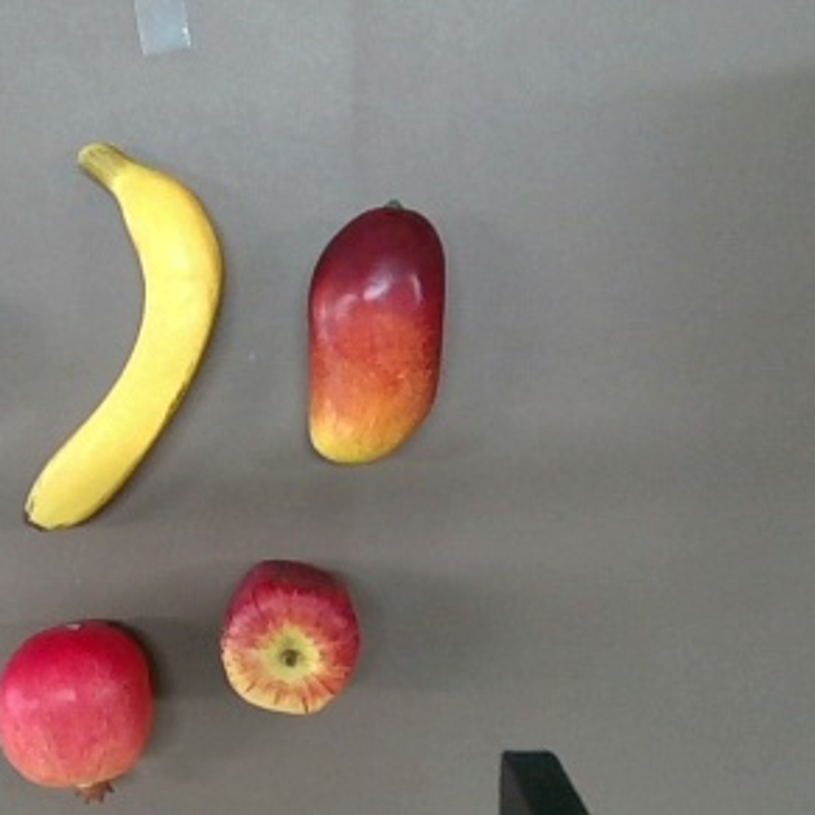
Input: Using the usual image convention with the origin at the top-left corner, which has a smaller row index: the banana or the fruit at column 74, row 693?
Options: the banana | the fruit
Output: the banana
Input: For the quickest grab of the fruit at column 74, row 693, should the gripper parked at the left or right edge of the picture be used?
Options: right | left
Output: left
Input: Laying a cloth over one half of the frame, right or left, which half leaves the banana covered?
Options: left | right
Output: left
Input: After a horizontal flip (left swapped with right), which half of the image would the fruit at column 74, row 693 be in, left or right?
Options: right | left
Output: right
